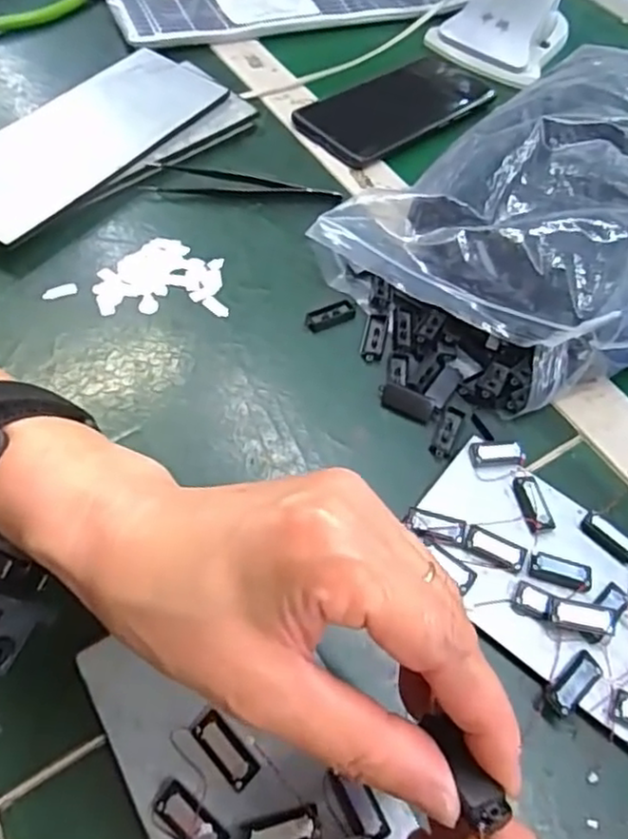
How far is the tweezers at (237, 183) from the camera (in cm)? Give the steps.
Opposite edges: (155, 187), (343, 199)
True size parallel to the image plane ~ 12.6 cm
Size in pixels = sqrt((343 - 155)**2 + (199 - 187)**2) = 188 px
Focal length ~ 680 px
Distance from the camera = focal length * true size / size in pixels = 680 * 12.6 / 188 = 45.6 cm
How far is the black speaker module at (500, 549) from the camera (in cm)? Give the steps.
Opposite edges: (466, 536), (524, 564)
True size parallel to the image plane ~ 2.9 cm
Size in pixels = sqrt((524 - 466)**2 + (564 - 536)**2) = 64 px
Distance from the camera = focal length * true size / size in pixels = 680 * 2.9 / 64 = 30.8 cm
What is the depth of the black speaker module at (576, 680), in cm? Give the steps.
Opposite edges: (595, 658), (549, 711)
True size parallel to the image plane ~ 2.8 cm
Size in pixels = sqrt((595 - 549)**2 + (711 - 658)**2) = 70 px
Distance from the camera = focal length * true size / size in pixels = 680 * 2.8 / 70 = 27.2 cm
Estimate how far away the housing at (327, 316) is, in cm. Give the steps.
Opposite edges: (304, 325), (355, 306)
True size parallel to the image plane ~ 3.1 cm
Size in pixels = sqrt((355 - 304)**2 + (325 - 306)**2) = 54 px
Distance from the camera = focal length * true size / size in pixels = 680 * 3.1 / 54 = 39.0 cm
